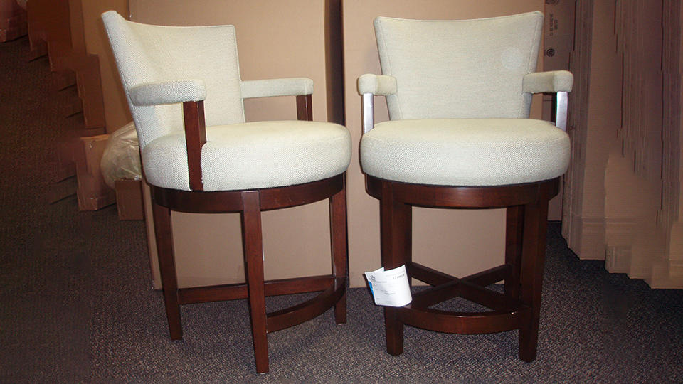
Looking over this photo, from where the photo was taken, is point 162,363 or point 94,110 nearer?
point 162,363

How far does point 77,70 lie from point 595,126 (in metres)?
3.31

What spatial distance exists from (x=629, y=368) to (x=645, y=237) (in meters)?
0.73

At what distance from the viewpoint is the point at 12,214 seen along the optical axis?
2891mm

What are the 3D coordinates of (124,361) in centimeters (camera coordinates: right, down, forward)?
(-63, 49, 134)

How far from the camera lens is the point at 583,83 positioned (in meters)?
2.01

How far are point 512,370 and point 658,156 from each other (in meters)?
1.07

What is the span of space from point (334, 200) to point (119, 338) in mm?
812

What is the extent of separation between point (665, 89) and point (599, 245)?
0.68 metres

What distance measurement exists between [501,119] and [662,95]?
31.1 inches

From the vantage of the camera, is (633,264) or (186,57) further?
(633,264)

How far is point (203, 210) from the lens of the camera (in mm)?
1148

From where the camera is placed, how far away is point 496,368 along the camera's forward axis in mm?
1264

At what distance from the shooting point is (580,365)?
1.24m

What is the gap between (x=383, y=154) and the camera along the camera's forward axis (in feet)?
3.77

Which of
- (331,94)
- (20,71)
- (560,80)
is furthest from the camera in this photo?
(20,71)

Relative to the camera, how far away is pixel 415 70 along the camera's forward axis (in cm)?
151

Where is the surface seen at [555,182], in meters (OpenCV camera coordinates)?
(0.54, -0.02, 1.18)

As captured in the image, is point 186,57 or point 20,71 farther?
point 20,71

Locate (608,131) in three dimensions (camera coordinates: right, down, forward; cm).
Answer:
(113, -25, 197)

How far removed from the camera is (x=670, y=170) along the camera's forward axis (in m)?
1.64

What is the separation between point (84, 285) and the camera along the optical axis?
190 centimetres

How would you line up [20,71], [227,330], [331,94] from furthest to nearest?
[20,71]
[331,94]
[227,330]
